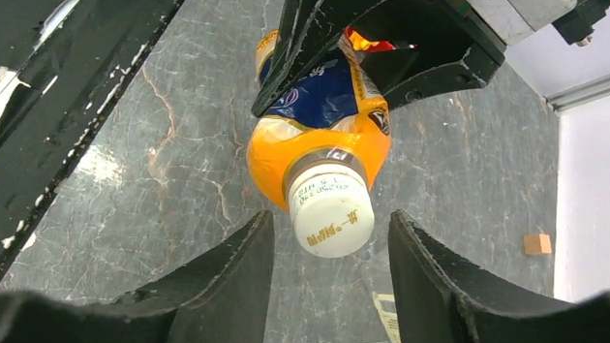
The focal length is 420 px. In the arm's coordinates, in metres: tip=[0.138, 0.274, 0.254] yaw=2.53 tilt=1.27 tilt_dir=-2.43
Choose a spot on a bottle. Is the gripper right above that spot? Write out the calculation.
Bottle: at (321, 140)
Where the gripper would land: (331, 216)
Error right in the picture: about 0.003 m
Error up in the picture: about 0.034 m
Picture right, in the arm's axes = (cos(yaw), sin(yaw)) = (cos(2.53), sin(2.53)) = (-0.819, 0.574)
Picture up, in the arm's axes = (-sin(yaw), cos(yaw)) = (-0.574, -0.819)
Move = error right * picture right + error up * picture up = 0.003 * (-0.819, 0.574) + 0.034 * (-0.574, -0.819) = (-0.022, -0.026) m
New position = tip + move = (0.138, 0.274) + (-0.022, -0.026) = (0.116, 0.248) m
Length of the move = sqrt((-0.022)^2 + (-0.026)^2) = 0.034 m
Lined up (within 0.02 m)? 0.034 >= 0.02, so no
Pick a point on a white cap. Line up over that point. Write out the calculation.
White cap: at (330, 204)
Where the gripper would land: (331, 216)
Error right in the picture: about -0.005 m
Error up in the picture: about 0.002 m
Picture right, in the arm's axes = (cos(yaw), sin(yaw)) = (cos(2.53), sin(2.53)) = (-0.819, 0.574)
Picture up, in the arm's axes = (-sin(yaw), cos(yaw)) = (-0.574, -0.819)
Move = error right * picture right + error up * picture up = -0.005 * (-0.819, 0.574) + 0.002 * (-0.574, -0.819) = (0.003, -0.005) m
New position = tip + move = (0.138, 0.274) + (0.003, -0.005) = (0.141, 0.269) m
Length of the move = sqrt(0.003^2 + (-0.005)^2) = 0.006 m
Lined up already (within 0.02 m)? 0.006 < 0.02, so yes
